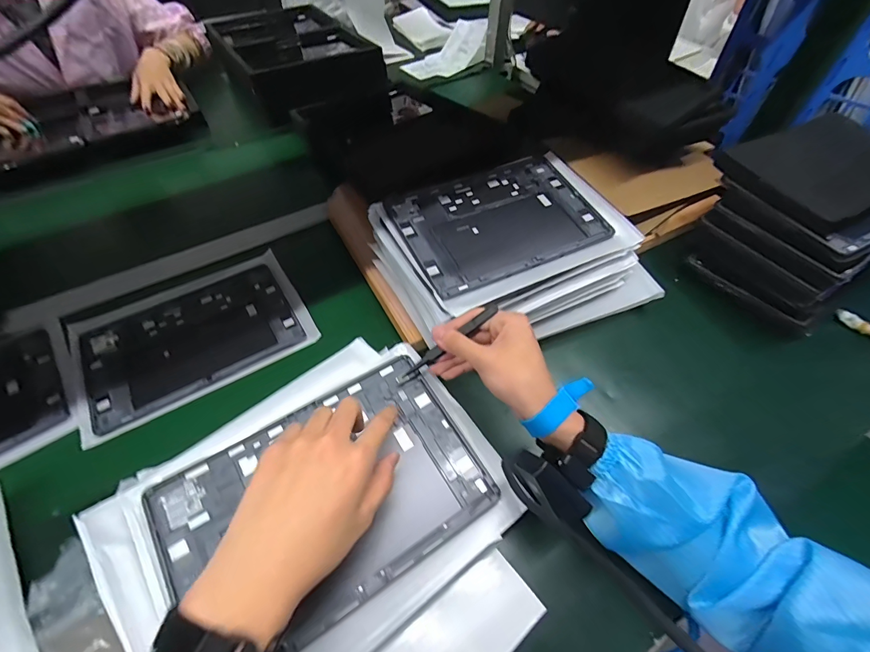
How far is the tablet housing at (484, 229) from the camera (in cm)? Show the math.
Endpoints: (415, 268), (588, 202)
Physical size: about 24.0 cm
Apparent size = sqrt((588 - 415)^2 + (268 - 202)^2) = 185 px
Focal length: about 400 px
Depth = focal length * physical size / apparent size = 400 * 24.0 / 185 = 51.9 cm
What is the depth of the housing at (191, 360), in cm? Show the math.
Endpoints: (85, 391), (286, 296)
Physical size: about 30.1 cm
Apparent size = sqrt((286 - 85)^2 + (391 - 296)^2) = 222 px
Depth = focal length * physical size / apparent size = 400 * 30.1 / 222 = 54.2 cm
